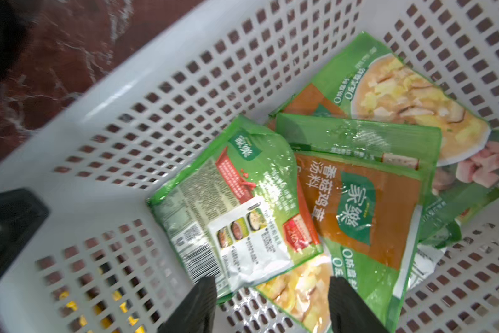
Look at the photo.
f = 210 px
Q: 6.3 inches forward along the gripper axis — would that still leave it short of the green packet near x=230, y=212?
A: Nope.
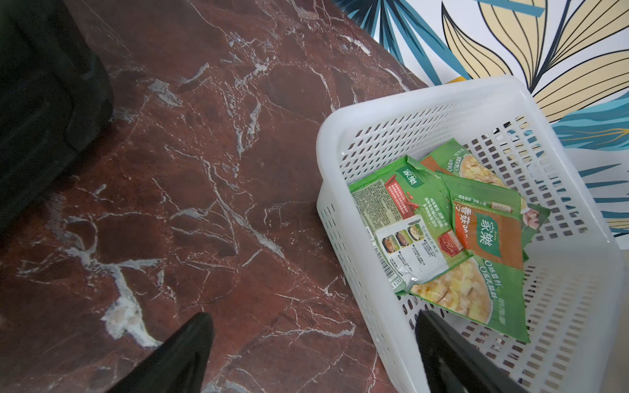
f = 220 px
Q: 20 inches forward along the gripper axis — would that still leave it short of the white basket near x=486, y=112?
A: Nope.
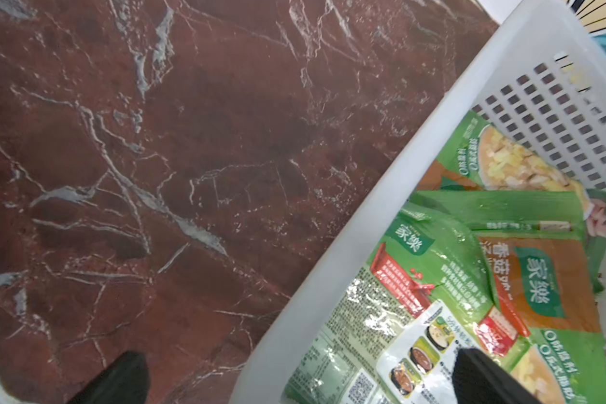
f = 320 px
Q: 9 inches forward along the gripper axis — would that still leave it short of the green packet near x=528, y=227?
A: Nope.
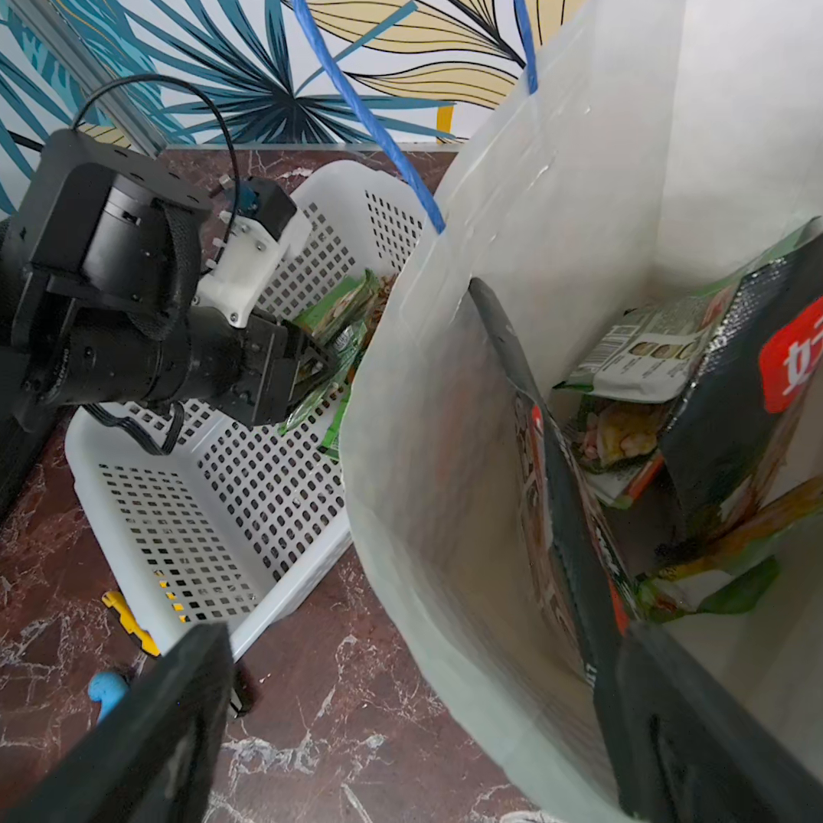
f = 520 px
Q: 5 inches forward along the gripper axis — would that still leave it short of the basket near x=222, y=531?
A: Yep.
